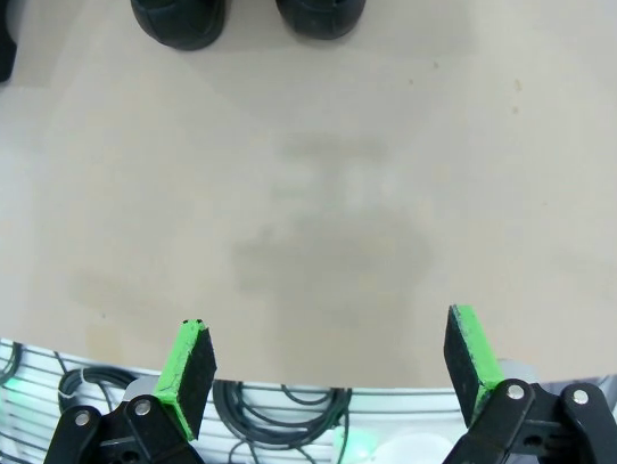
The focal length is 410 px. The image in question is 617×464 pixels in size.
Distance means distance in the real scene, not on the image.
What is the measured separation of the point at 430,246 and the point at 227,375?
8.74 inches

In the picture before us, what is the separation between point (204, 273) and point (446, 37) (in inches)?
11.67

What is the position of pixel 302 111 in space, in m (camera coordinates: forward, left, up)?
(0.332, 0.006, 0.100)

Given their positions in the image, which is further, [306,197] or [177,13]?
[306,197]

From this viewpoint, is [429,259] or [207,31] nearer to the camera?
[207,31]

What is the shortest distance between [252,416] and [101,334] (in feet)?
0.839

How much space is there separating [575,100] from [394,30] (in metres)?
0.184

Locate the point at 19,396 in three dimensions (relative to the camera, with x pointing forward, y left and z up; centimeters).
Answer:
(55.3, 50.4, -28.3)

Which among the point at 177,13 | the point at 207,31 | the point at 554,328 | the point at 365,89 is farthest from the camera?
the point at 554,328

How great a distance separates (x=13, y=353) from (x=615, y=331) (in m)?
0.842

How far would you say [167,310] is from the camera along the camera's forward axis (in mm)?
364

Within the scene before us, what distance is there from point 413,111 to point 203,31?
0.603 feet

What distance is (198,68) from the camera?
33.0 cm

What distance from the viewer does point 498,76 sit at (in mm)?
320

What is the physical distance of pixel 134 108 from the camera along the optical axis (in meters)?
0.337

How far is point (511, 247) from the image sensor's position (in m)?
0.342

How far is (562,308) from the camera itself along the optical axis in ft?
1.144

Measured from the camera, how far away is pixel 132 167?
34.5 centimetres

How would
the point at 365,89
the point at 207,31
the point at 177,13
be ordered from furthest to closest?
the point at 365,89 → the point at 207,31 → the point at 177,13

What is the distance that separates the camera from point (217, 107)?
33.5cm

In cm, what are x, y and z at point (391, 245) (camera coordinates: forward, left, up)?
(34.7, -7.0, -1.2)

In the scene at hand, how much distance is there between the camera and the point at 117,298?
365 mm
